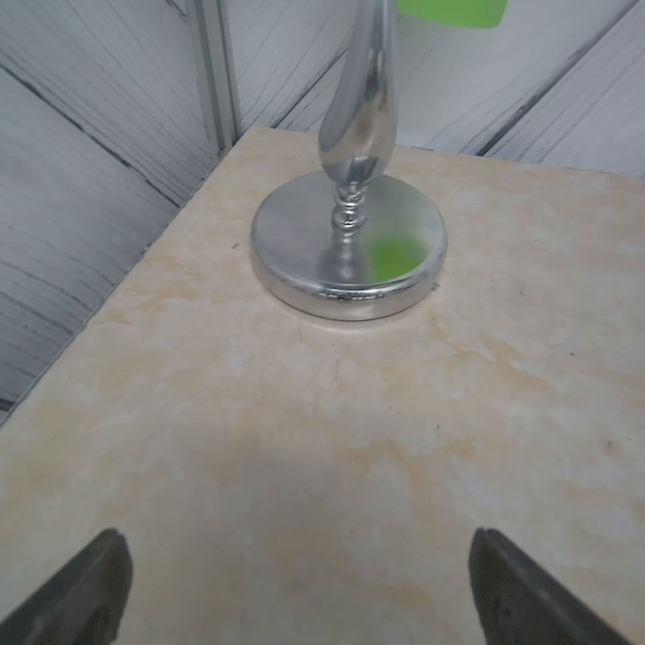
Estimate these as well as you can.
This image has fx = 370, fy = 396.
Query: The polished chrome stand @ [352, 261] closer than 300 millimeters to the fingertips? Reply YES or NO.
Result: YES
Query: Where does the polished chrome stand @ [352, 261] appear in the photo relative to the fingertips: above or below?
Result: above
